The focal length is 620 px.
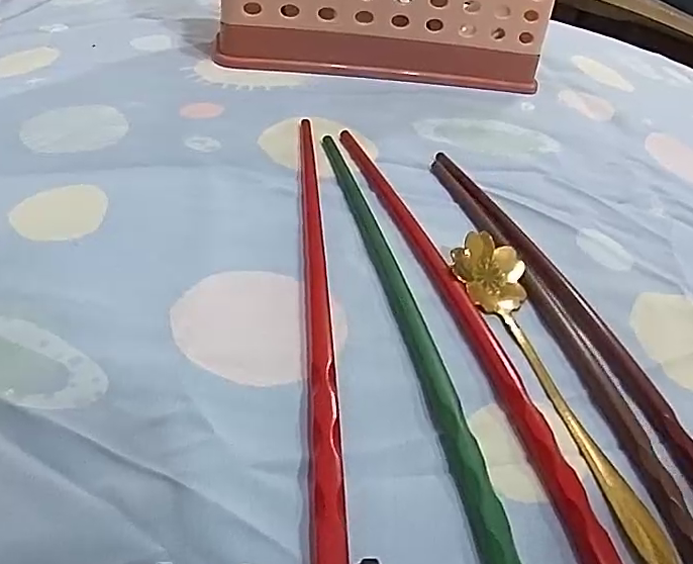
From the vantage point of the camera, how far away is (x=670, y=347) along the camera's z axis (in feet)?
0.64

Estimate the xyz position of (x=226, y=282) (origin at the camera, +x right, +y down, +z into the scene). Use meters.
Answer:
(-0.035, 0.000, 0.183)

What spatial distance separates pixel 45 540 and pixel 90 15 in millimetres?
385

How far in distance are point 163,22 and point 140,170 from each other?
19.8 centimetres

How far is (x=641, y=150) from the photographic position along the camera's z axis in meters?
0.32

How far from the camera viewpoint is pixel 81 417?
0.456 feet

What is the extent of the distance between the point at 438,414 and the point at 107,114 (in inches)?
7.90

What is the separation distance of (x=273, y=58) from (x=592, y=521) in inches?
10.75

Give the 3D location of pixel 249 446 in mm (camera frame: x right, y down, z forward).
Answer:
(-23, 38, 141)

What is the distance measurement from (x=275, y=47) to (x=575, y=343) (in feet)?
0.73

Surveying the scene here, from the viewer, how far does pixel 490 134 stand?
289 millimetres

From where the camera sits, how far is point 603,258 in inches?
8.94

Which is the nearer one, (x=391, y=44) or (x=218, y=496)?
(x=218, y=496)

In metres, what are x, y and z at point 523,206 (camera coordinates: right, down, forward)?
(0.071, -0.032, 0.242)

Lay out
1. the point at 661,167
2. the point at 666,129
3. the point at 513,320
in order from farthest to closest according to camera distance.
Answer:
the point at 666,129 → the point at 661,167 → the point at 513,320

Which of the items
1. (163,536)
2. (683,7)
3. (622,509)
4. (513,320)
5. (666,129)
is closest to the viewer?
(163,536)

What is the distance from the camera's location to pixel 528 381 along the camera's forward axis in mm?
173

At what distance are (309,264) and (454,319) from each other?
4.7 centimetres

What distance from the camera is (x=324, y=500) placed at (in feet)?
0.43

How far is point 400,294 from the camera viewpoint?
187 mm

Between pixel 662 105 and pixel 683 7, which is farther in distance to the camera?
pixel 683 7

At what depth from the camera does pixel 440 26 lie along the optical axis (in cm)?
31.9

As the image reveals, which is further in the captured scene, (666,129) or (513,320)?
(666,129)
